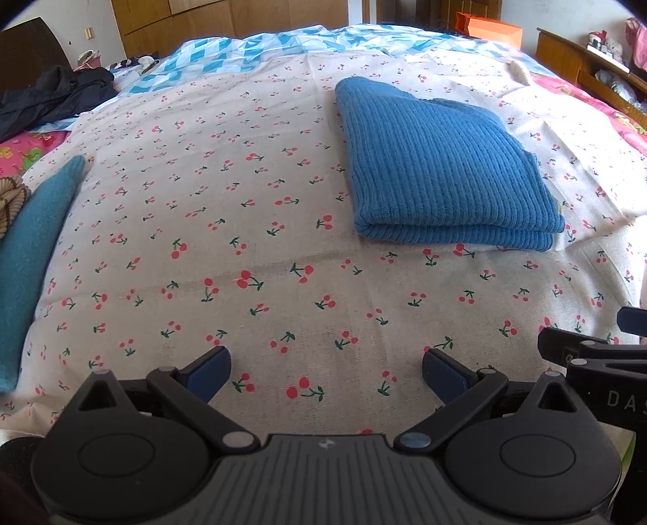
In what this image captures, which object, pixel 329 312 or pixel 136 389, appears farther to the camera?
pixel 329 312

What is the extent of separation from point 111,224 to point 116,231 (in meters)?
0.018

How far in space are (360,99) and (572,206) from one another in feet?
0.763

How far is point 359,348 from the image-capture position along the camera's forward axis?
0.522 ft

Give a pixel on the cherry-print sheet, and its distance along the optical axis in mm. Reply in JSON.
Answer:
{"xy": [227, 225], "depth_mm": 219}

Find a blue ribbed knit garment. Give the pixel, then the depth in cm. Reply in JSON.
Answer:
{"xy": [440, 170], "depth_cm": 18.8}

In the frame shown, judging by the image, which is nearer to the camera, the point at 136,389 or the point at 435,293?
the point at 136,389

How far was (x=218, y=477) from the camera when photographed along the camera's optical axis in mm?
47

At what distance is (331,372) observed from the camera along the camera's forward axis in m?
0.151

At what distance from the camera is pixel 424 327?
0.166m

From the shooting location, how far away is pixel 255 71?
1.624 feet

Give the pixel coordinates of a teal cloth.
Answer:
[32, 250]

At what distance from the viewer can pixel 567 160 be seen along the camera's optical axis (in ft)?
0.815

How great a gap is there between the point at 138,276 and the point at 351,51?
1.924 feet

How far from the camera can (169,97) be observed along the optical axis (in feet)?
1.484

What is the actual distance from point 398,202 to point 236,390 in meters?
0.145

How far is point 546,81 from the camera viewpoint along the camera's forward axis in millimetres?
499

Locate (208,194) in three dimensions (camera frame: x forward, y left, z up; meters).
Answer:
(0.247, 0.104, 0.076)

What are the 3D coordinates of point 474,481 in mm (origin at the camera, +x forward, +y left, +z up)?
(43, -29, -39)

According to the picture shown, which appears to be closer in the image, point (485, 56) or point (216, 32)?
point (485, 56)
